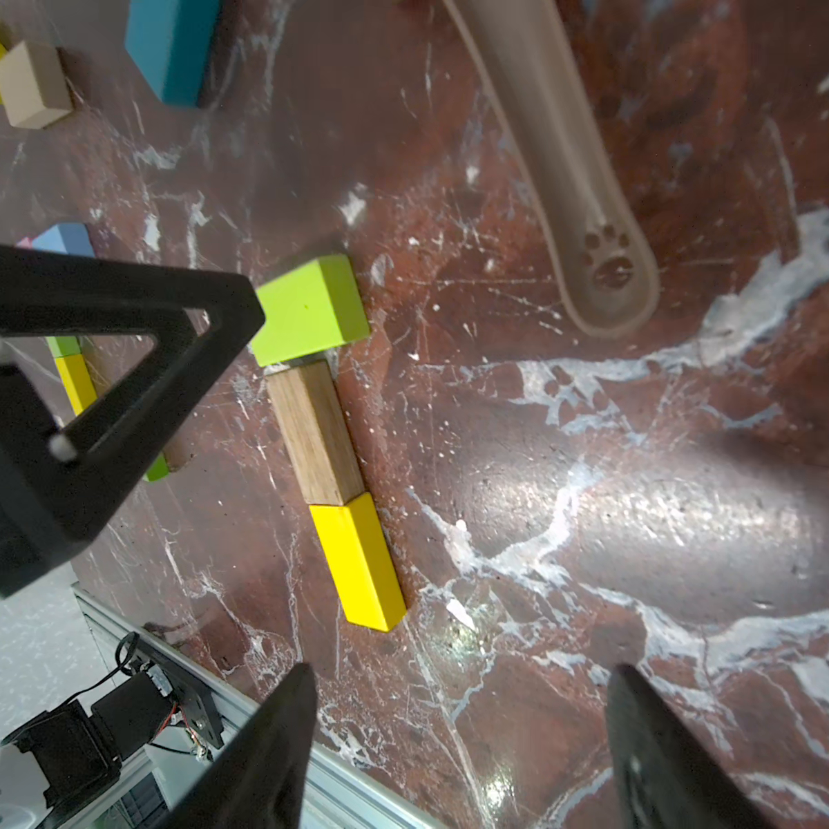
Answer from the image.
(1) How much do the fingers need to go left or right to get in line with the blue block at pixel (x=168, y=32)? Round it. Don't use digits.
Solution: Left by eleven centimetres
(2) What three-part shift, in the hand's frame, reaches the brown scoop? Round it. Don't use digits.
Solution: Right by one centimetre / up by eleven centimetres / forward by six centimetres
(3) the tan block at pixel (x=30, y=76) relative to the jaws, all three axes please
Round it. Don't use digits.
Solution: Left by twenty-three centimetres / up by thirteen centimetres / forward by twenty-four centimetres
